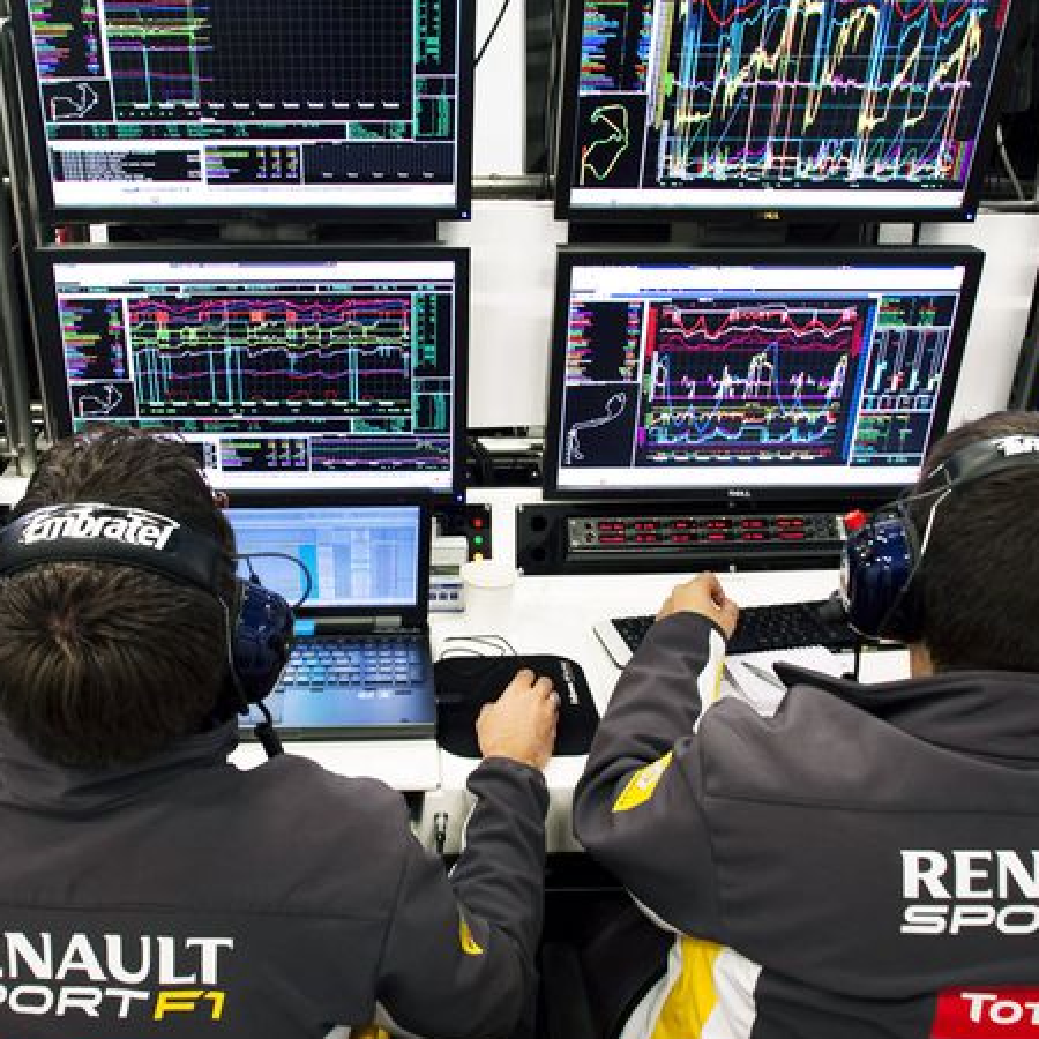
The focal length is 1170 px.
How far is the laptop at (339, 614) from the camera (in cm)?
165.4
